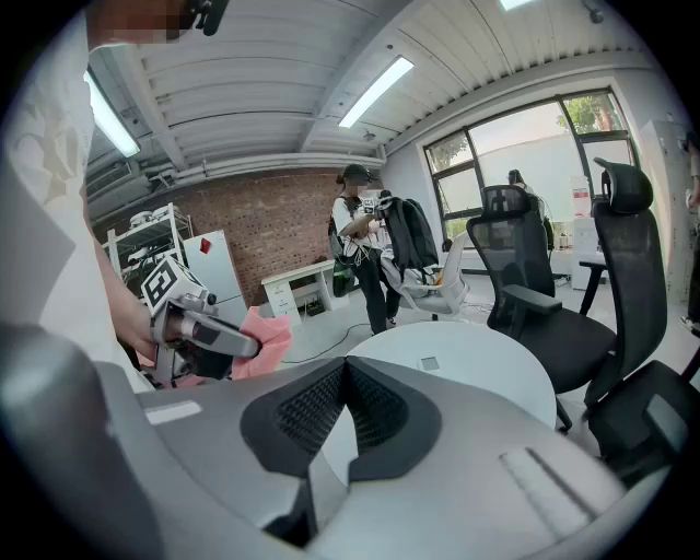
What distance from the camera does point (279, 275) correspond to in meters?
2.522

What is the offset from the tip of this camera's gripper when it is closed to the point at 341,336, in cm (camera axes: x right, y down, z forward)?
(-9.4, 65.1, 179.8)

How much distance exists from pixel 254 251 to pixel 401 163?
3.456 metres

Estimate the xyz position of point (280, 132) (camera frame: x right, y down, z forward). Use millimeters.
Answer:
(-1096, -2276, 1989)

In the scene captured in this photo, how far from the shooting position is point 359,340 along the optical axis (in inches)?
68.29

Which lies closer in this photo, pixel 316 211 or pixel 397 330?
pixel 397 330

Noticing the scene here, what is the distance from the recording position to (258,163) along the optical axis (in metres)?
2.144

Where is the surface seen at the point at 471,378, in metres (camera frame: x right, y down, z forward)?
(0.249, 0.208, 0.261)

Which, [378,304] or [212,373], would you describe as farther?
[378,304]

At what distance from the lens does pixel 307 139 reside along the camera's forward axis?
215.7 centimetres

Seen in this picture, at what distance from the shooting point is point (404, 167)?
311.0 cm

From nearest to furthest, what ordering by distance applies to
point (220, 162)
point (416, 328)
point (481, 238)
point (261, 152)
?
point (416, 328)
point (481, 238)
point (220, 162)
point (261, 152)

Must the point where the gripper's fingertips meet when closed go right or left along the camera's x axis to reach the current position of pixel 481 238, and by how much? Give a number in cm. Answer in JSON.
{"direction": "right", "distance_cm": 69.5}

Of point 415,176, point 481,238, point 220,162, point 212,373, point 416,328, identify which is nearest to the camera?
point 212,373

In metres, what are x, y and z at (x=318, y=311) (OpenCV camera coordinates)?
(-0.530, 0.570, 2.724)

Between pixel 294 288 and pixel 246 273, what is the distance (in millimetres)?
839

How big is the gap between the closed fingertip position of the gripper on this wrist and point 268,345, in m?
0.120

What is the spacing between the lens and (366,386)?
0.265 ft

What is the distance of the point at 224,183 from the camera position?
2.146 meters

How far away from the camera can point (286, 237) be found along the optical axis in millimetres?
2735

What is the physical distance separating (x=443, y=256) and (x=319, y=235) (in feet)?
8.323

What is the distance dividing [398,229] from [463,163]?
9.196 ft

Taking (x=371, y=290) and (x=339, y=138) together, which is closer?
(x=371, y=290)

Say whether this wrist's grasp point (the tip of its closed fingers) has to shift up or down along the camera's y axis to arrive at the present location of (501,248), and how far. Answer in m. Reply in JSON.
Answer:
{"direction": "up", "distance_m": 0.202}

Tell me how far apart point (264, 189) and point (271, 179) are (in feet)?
0.783

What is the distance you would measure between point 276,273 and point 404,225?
7.723ft

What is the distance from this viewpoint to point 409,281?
1.191 meters
